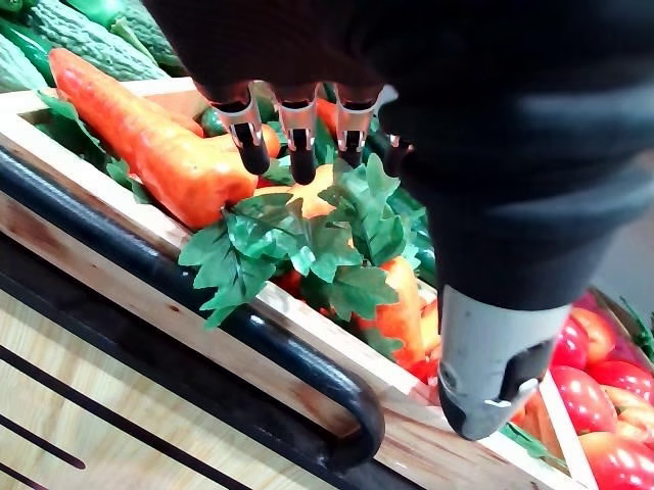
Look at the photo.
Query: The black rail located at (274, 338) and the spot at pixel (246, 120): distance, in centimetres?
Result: 10.8
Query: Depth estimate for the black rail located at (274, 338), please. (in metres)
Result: 0.167
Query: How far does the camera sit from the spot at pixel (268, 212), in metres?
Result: 0.175
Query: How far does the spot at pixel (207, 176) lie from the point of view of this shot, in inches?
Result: 6.5
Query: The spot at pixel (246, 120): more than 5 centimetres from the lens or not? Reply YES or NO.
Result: YES
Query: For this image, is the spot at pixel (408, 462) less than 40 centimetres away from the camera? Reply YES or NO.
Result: YES
